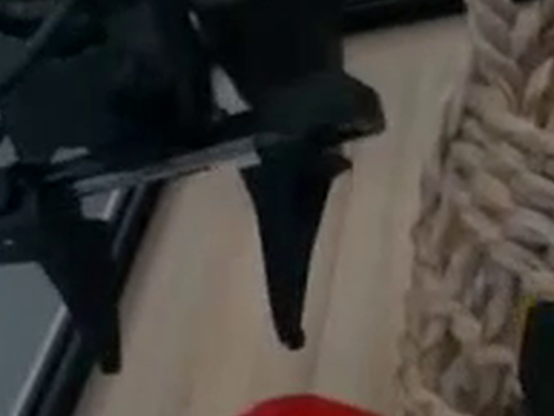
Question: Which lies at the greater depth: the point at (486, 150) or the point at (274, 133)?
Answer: the point at (274, 133)

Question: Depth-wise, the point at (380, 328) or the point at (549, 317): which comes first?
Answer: Pretty sure it's the point at (549, 317).

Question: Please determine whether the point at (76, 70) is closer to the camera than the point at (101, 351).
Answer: Yes

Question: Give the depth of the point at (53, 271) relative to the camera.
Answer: Close to 15.4in.

